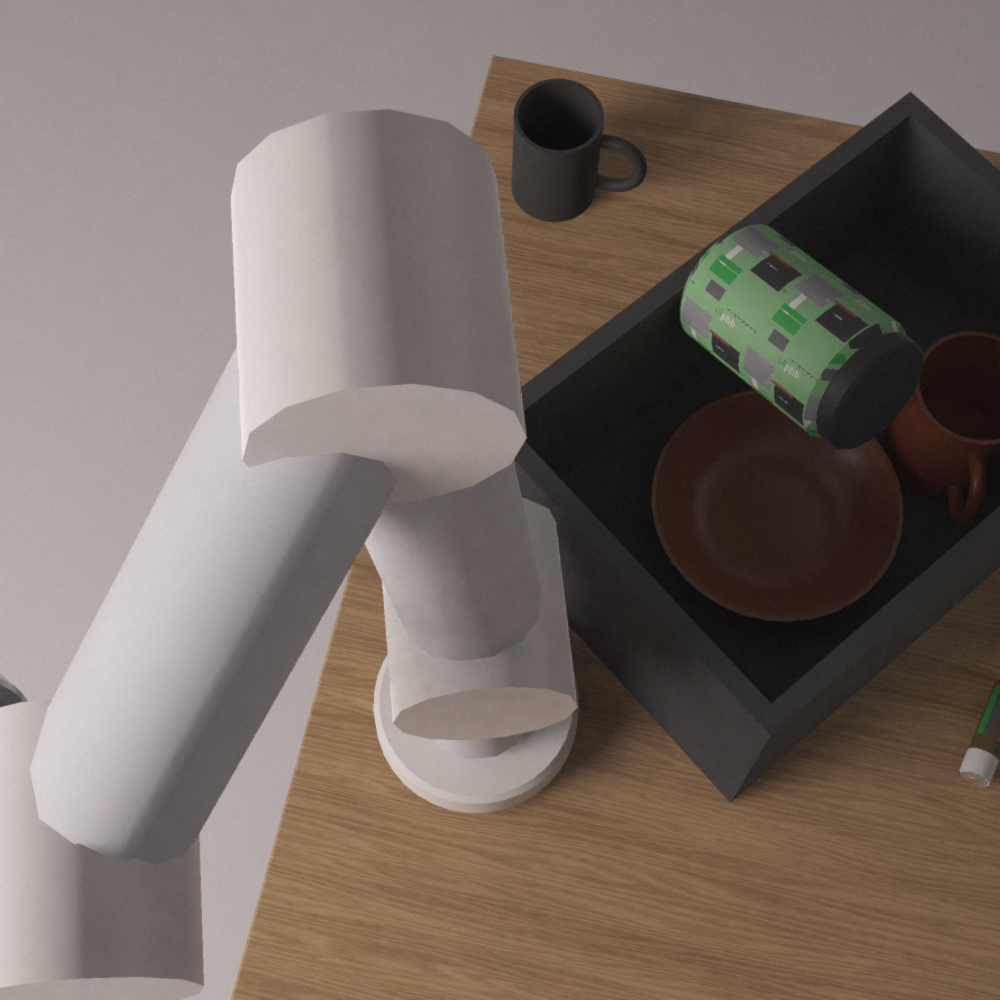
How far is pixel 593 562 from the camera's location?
41.67 inches

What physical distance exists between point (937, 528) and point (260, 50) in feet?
4.560

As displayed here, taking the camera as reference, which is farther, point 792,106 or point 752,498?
point 792,106

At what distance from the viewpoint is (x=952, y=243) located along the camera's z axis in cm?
121.4

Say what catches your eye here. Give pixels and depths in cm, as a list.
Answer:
- mug (960, 408): 125.7 cm

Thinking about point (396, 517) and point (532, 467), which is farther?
point (532, 467)

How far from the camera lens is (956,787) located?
3.790 ft

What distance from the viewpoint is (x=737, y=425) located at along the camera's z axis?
1231 millimetres

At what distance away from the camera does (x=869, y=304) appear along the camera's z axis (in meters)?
1.059

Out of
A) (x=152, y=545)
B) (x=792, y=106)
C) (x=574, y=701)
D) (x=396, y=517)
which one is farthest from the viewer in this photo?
(x=792, y=106)

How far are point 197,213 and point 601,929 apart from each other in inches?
52.70

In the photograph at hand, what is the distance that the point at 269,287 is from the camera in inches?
24.25

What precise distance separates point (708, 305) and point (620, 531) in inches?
7.92

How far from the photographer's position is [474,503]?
29.47 inches

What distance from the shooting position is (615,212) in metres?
1.326

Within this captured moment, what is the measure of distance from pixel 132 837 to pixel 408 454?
19.1 cm

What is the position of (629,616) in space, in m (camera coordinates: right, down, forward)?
(0.080, 0.072, 1.069)

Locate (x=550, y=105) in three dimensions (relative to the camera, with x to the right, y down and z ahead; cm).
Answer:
(3.7, -29.2, 128.8)
